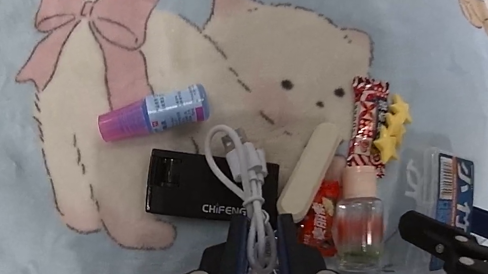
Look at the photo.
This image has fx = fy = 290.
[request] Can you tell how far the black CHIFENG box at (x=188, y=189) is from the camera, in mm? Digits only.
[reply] 139
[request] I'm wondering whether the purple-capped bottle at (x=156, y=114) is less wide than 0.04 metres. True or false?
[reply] true
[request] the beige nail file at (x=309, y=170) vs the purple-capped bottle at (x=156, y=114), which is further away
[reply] beige nail file
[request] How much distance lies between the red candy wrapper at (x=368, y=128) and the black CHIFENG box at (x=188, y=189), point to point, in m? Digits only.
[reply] 0.114
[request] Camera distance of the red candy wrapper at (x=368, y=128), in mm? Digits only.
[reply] 174
